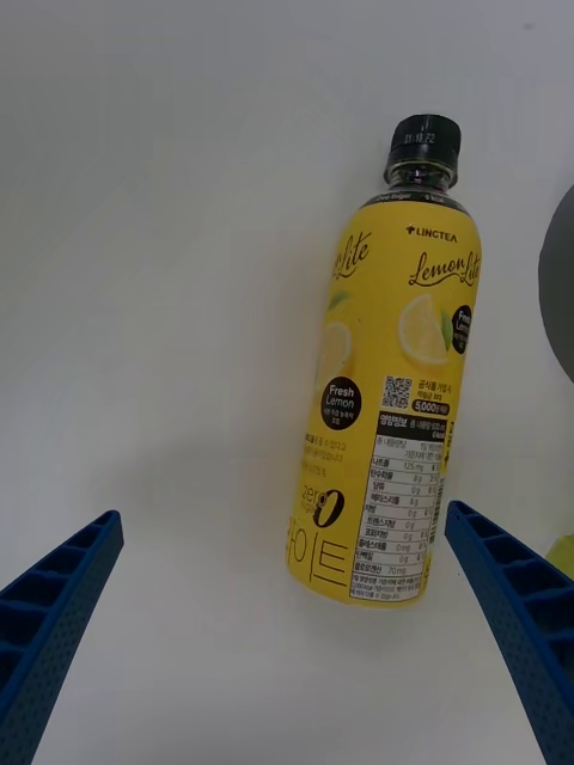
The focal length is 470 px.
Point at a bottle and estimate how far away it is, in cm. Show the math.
Position in the image: (397, 325)
Opposite edges: (349, 602), (434, 114)
Span in pixels = √((434 - 349)² + (602 - 114)²) = 495 px
Physical span ≈ 20.3 cm
Distance = focal length · physical span / span in pixels = 470 · 20.3 / 495 = 19.3 cm
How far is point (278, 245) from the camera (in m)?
0.227
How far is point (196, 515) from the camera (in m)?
0.222
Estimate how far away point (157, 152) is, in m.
0.209
